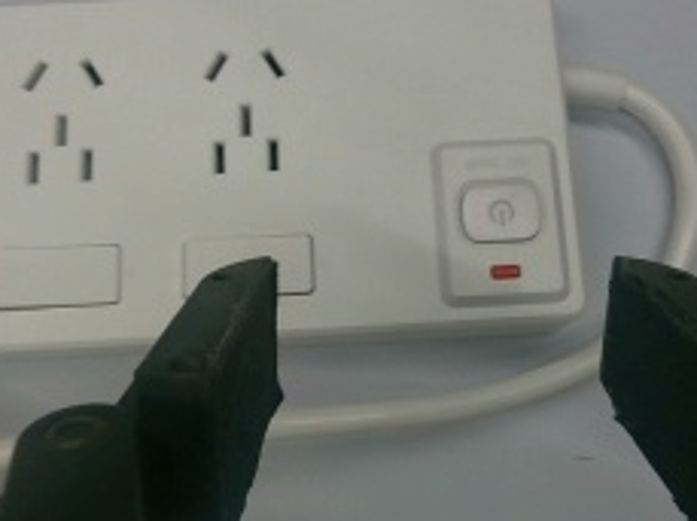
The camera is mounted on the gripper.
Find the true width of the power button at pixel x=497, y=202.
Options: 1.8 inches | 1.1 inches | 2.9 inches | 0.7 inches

0.7 inches

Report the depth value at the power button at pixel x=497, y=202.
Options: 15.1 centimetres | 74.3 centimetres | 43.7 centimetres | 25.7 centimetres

15.1 centimetres

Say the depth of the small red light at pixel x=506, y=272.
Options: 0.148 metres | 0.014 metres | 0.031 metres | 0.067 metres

0.148 metres

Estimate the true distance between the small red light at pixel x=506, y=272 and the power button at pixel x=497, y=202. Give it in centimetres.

1.6 centimetres

